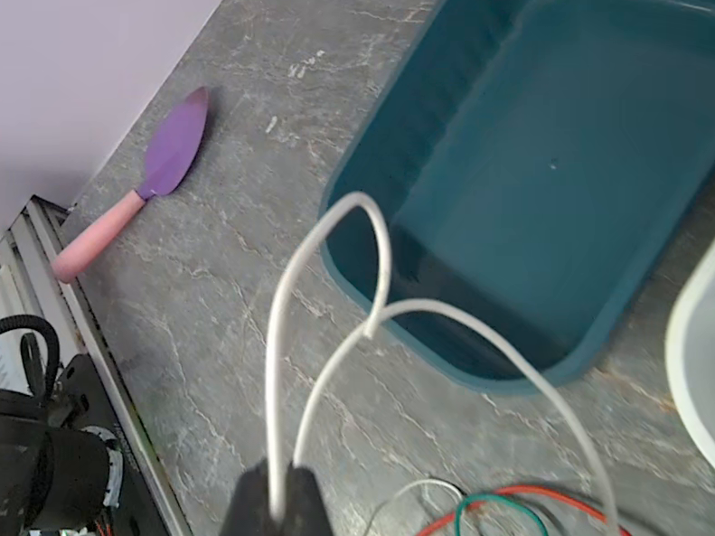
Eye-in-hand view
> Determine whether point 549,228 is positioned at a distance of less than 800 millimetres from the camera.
Yes.
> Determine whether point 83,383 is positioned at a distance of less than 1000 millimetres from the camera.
Yes.
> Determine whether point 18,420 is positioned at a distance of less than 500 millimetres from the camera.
Yes.
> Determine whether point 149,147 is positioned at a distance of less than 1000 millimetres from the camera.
Yes.
